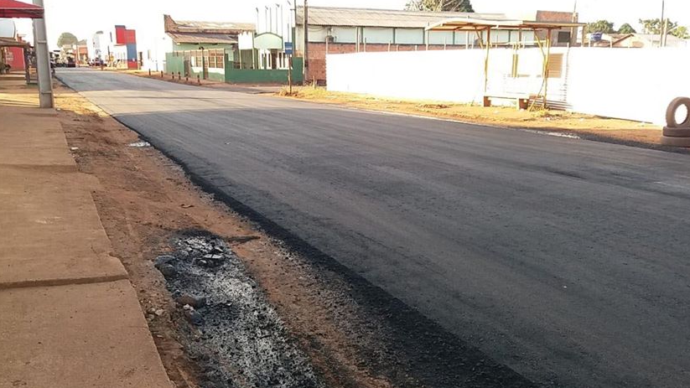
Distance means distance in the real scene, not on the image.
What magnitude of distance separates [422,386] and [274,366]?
94cm

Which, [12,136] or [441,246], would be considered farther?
[12,136]

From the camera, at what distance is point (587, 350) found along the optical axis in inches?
162

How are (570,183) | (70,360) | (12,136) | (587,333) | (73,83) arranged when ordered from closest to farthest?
(70,360) → (587,333) → (570,183) → (12,136) → (73,83)

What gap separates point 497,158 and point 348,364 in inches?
363

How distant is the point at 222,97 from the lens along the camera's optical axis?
3427 centimetres

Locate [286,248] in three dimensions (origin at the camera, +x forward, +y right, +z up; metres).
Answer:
(6.55, -0.60, -0.55)

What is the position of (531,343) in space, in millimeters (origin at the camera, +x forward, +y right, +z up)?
(4229, 1243, -992)

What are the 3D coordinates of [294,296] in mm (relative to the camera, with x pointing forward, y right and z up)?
(5248, -409, -834)

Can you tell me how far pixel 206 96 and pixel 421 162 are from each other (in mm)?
24780

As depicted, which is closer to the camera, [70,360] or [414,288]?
[70,360]

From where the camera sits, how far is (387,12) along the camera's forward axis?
6770 cm

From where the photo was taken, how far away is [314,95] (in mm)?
39913

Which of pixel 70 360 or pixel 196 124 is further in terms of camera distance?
pixel 196 124

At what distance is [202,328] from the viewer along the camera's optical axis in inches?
183

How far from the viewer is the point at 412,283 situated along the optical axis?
17.7ft

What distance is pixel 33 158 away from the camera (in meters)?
10.9

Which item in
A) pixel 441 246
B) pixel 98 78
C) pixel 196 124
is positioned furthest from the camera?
pixel 98 78

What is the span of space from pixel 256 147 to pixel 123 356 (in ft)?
34.2

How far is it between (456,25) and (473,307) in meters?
23.3

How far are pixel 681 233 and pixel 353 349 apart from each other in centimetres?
456

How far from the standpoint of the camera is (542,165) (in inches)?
462

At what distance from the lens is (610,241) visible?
259 inches
